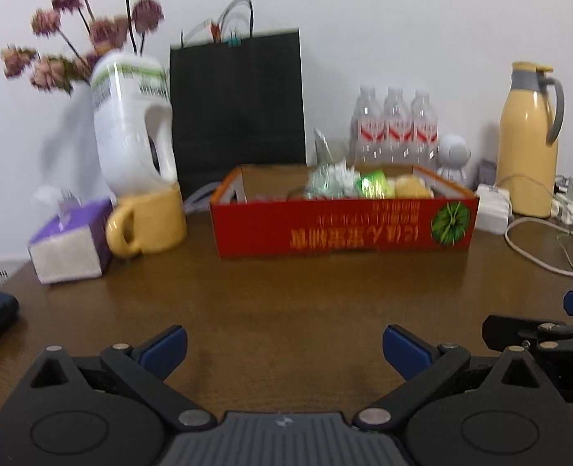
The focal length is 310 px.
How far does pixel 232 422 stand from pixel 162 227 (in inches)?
14.72

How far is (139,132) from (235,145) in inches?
8.96

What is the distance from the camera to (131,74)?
0.345m

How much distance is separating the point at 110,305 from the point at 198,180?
0.344 meters

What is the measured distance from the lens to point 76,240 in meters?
0.309

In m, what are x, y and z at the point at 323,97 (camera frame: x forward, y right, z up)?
(0.622, 0.079, 0.295)

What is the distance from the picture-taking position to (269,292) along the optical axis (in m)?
0.296

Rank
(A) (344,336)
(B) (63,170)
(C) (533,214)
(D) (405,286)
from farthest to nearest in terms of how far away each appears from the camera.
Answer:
(B) (63,170), (C) (533,214), (D) (405,286), (A) (344,336)

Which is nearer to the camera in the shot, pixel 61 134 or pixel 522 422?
pixel 522 422

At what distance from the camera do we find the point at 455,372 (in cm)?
7.2

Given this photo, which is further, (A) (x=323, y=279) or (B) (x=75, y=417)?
(A) (x=323, y=279)

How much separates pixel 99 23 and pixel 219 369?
560mm

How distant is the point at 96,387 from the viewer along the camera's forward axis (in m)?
0.074

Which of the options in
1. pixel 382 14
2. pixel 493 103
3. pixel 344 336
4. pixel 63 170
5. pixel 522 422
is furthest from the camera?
pixel 63 170

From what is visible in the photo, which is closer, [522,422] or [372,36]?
[522,422]

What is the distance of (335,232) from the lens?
13.70 inches

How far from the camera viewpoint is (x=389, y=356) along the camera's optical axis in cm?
12.6

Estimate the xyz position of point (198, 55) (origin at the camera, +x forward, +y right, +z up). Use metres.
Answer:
(0.498, -0.164, 0.338)

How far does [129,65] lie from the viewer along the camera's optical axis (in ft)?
1.121

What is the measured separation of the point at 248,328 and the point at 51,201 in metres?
0.288

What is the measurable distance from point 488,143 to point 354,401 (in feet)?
2.449

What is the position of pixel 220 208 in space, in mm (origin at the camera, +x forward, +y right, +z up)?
(336, -73, 28)

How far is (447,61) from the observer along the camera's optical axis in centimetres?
57.1
